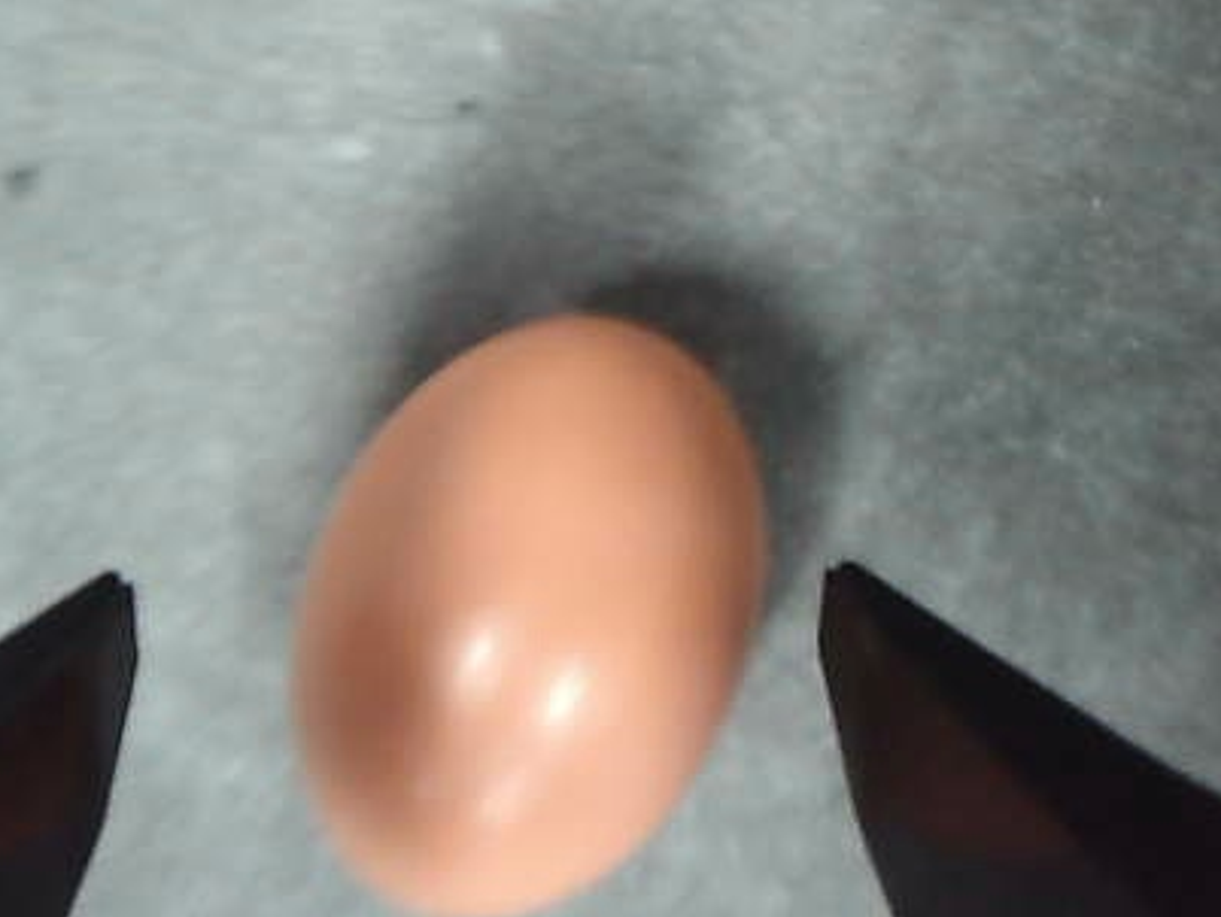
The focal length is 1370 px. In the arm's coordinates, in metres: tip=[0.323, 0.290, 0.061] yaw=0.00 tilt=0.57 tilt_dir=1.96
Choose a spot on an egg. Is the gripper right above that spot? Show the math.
Egg: pixel (530, 608)
Where the gripper would land: (487, 612)
Error right in the image: about 0.004 m
Error up in the image: about 0.001 m
Image right, in the arm's axes = (cos(yaw), sin(yaw)) = (cos(0.00), sin(0.00)) = (1.000, 0.000)
Image up, in the arm's axes = (-sin(yaw), cos(yaw)) = (0.000, 1.000)
Move = error right * image right + error up * image up = 0.004 * (1.000, 0.000) + 0.001 * (0.000, 1.000) = (0.004, 0.001) m
Goal = tip + move = (0.323, 0.290) + (0.004, 0.001) = (0.327, 0.291) m
Distance to move = sqrt(0.004^2 + 0.001^2) = 0.004 m
Lined up (within 0.02 m)? 0.004 < 0.02, so yes
